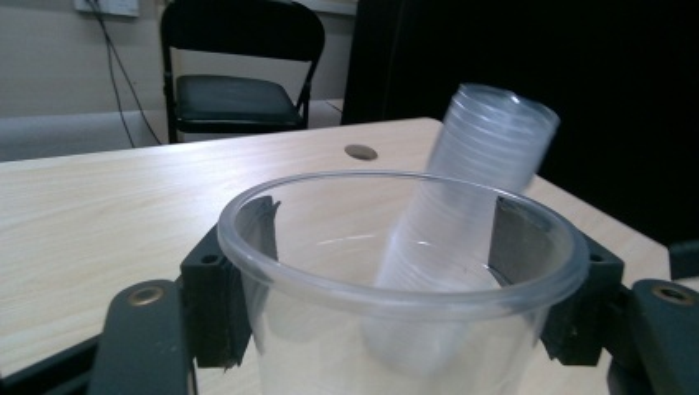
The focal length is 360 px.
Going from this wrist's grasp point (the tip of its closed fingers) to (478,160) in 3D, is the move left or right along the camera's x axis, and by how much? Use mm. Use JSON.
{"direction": "right", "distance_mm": 52}

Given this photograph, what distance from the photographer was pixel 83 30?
3.635 feet

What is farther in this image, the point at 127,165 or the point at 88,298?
the point at 127,165

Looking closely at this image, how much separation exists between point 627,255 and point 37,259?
589mm

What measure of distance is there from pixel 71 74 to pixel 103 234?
1.182 meters

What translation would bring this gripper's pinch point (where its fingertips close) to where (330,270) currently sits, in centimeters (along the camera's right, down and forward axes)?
(-1.8, 2.3, 3.6)

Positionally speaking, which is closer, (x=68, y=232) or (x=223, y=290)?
(x=223, y=290)

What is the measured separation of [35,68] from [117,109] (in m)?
0.239

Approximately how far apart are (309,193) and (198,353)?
0.069 meters

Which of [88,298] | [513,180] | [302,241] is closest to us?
[302,241]

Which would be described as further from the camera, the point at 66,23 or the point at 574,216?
the point at 66,23

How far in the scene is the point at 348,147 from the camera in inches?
20.59

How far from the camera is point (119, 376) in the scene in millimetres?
49

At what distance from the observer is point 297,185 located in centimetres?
12.7

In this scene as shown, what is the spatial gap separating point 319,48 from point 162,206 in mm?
841

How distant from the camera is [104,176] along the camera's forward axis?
0.355 m

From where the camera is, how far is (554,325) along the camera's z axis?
0.078 m

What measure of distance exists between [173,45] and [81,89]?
19.91 inches

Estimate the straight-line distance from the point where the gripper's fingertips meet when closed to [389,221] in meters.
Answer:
0.049

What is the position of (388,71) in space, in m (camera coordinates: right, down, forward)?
(0.160, -0.527, 1.488)

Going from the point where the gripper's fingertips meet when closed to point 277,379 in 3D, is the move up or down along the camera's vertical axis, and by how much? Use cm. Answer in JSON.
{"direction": "down", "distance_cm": 3.0}

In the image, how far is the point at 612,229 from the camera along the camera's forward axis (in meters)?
0.474

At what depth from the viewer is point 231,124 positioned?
1.073m

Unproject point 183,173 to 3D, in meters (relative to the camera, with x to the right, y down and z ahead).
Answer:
(-0.180, -0.026, 0.387)

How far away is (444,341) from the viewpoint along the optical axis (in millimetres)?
57

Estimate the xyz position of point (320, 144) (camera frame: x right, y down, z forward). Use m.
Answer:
(-0.042, -0.077, 0.511)

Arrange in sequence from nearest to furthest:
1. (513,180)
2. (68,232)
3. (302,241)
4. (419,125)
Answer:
1. (302,241)
2. (513,180)
3. (68,232)
4. (419,125)
